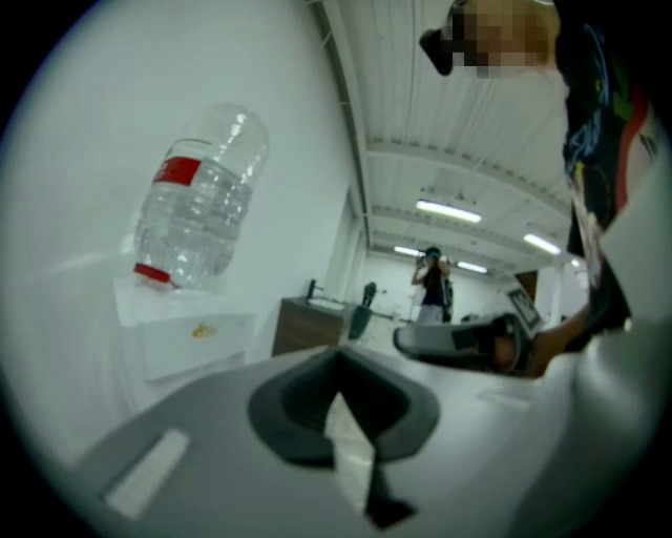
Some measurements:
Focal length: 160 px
Say which is more distant from the camera: the spot at column 387, row 154 or the spot at column 284, row 310.
The spot at column 387, row 154
Say which is more distant from the camera: the spot at column 204, row 345 or the spot at column 299, row 316.
The spot at column 299, row 316
Say which is more distant from the camera: the spot at column 282, row 335 or the spot at column 263, row 287.
The spot at column 282, row 335
Looking at this photo, what's the depth of the spot at column 423, row 158? Give it in centimeters.
157.3 cm
